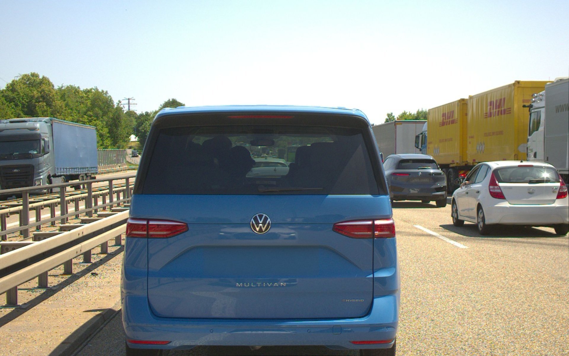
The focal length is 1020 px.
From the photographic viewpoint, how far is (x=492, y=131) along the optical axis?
123 ft

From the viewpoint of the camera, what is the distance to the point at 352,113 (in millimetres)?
6599

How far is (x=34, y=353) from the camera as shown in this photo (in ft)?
24.7

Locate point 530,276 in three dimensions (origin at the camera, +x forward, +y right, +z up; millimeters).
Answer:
(13172, 3219, -1320)

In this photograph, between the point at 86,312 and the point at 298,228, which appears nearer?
the point at 298,228

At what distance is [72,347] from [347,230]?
267 centimetres

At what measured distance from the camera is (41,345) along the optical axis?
7872 mm

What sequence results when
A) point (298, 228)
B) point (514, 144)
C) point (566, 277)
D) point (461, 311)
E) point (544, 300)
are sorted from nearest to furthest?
1. point (298, 228)
2. point (461, 311)
3. point (544, 300)
4. point (566, 277)
5. point (514, 144)

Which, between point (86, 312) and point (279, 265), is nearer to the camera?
point (279, 265)

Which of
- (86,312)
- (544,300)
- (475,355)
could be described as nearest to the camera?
(475,355)

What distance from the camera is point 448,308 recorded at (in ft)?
33.9

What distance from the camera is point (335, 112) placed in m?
7.00

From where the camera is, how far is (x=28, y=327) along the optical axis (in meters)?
8.55

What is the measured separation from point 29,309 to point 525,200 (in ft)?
40.0

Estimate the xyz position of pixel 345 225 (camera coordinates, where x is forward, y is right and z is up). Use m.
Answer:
(6.33, 0.39, -0.32)

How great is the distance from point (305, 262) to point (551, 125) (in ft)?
79.4

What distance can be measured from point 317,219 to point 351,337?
0.75 m

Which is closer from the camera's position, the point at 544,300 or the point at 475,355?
the point at 475,355

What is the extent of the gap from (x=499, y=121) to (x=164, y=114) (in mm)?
30879

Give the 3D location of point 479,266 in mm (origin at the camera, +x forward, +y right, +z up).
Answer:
(14383, 2783, -1289)

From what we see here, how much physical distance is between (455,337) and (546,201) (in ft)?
37.2

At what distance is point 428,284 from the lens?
12295mm

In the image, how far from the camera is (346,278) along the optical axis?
6.39 m
